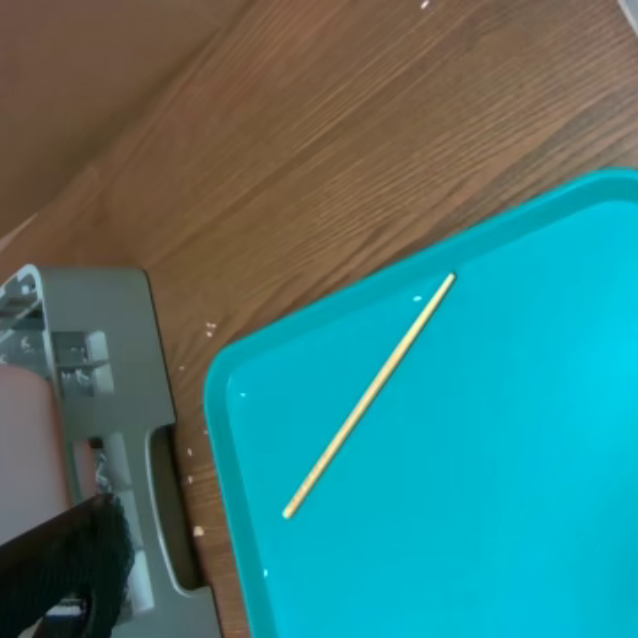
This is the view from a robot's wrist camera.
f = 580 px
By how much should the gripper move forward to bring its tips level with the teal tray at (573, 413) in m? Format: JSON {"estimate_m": 0.213}
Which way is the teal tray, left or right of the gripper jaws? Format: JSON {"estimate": "right"}
